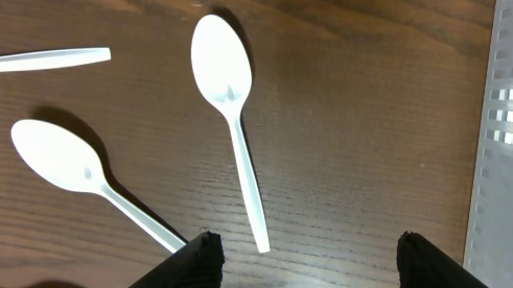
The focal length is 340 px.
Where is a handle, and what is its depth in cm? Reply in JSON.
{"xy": [245, 167], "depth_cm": 24.2}
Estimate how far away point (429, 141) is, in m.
0.247
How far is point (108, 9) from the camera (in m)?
0.227
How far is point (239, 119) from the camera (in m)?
0.239
